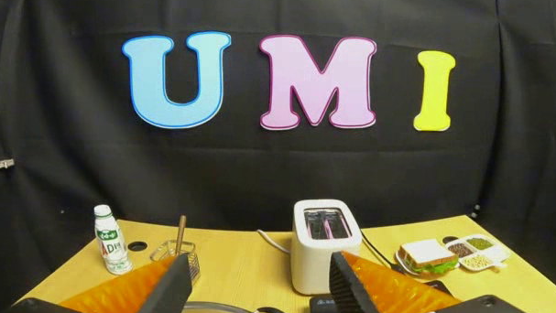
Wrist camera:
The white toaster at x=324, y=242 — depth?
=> approximately 52.9 centimetres
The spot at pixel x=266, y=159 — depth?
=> approximately 90.0 centimetres
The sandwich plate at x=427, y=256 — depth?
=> approximately 59.8 centimetres
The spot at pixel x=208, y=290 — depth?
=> approximately 57.3 centimetres
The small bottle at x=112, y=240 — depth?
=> approximately 55.6 centimetres
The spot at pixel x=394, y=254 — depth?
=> approximately 70.3 centimetres
